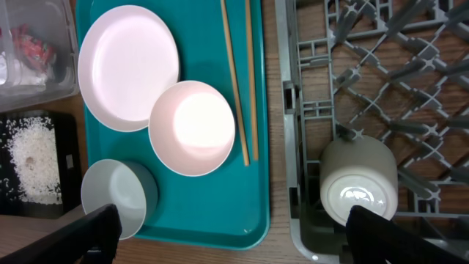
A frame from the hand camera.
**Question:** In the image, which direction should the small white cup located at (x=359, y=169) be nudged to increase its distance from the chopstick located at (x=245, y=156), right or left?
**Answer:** right

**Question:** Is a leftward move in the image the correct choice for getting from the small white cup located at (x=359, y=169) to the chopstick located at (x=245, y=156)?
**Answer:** yes

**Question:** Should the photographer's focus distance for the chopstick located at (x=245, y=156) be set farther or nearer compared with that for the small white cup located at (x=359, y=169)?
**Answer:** farther

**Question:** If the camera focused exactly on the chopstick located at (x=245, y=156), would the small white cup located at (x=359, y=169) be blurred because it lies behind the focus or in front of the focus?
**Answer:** in front of the focus

